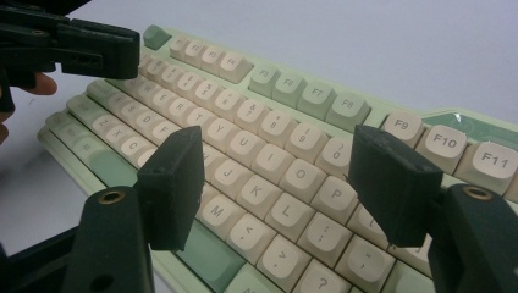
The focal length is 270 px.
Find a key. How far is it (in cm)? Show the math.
Position in the image: (287, 170)
Opposite edges: (287, 170), (317, 189)
Size in the image = sqrt((317 - 287)**2 + (189 - 170)**2) = 36 px
True size ~ 1.7 cm
Distance = focal length * true size / size in the image = 270 * 1.7 / 36 = 12.8 cm
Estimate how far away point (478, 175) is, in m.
0.11
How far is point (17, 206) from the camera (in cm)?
19.3
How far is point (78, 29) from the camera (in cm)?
15.3
